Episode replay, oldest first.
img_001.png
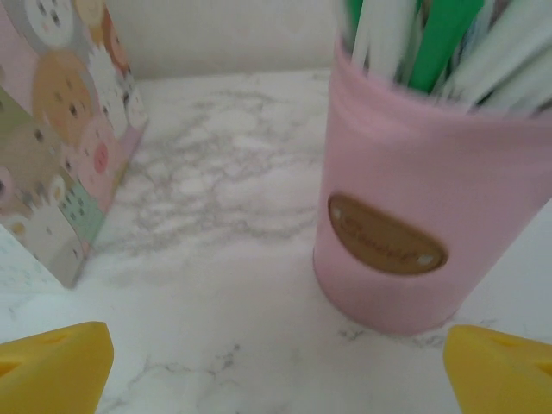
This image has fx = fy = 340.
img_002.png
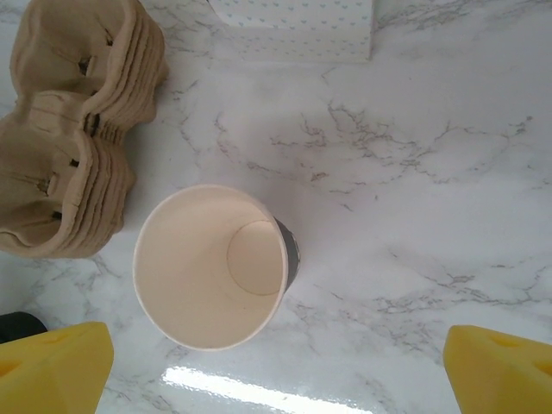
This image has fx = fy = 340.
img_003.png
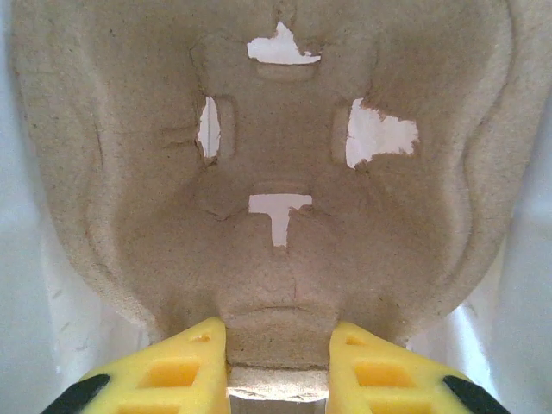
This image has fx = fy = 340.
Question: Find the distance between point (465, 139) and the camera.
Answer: 2.9 in

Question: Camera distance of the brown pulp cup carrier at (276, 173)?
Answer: 4.2 in

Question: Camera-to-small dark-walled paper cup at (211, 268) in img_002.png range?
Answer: 10.2 in

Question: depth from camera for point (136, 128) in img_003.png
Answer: 3.1 in

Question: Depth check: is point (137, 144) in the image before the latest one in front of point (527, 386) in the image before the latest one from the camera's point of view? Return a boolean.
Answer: false

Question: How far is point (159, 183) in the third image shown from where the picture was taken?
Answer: 3.6 in

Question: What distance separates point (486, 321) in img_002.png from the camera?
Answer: 9.4 in

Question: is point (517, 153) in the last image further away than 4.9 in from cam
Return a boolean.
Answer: false

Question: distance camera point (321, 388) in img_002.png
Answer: 10.3 in

